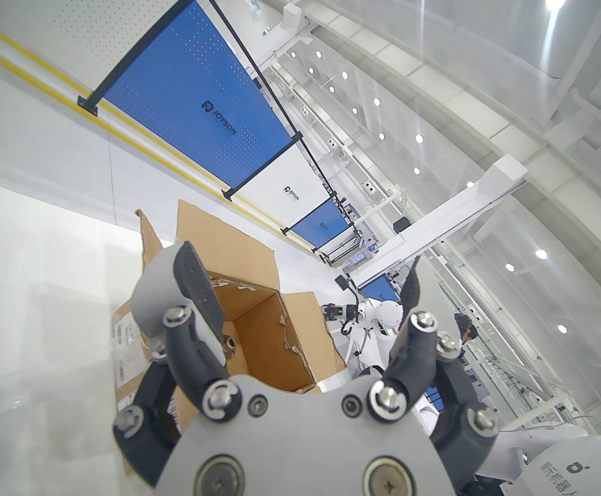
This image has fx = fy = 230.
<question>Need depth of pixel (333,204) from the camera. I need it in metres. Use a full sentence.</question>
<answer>From the lens, pixel (333,204) is about 3.91 m away.</answer>
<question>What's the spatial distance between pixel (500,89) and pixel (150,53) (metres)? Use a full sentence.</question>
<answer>The straight-line distance between pixel (500,89) and pixel (150,53) is 7.90 m.</answer>
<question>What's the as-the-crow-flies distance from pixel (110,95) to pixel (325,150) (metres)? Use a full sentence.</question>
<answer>Going straight from pixel (110,95) to pixel (325,150) covers 6.73 m.</answer>
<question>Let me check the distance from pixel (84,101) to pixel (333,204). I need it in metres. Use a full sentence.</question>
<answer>Pixel (333,204) lies at a distance from pixel (84,101) of about 3.21 m.</answer>
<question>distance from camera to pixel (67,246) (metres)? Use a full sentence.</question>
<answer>From the lens, pixel (67,246) is about 0.36 m away.</answer>
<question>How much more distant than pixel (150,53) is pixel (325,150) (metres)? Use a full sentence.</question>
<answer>The difference in camera distance, pixel (325,150) minus pixel (150,53), is 6.09 m.</answer>
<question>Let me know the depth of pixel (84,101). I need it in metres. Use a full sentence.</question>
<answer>From the viewpoint of this photo, pixel (84,101) is 1.46 m away.</answer>
